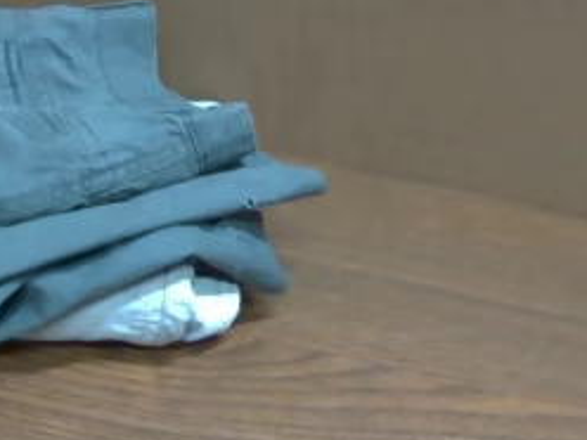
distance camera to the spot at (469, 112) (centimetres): 59.2
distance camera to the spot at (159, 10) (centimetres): 57.5
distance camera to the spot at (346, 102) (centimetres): 59.8
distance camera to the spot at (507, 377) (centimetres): 41.5
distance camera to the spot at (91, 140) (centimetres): 39.6
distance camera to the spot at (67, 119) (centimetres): 41.2
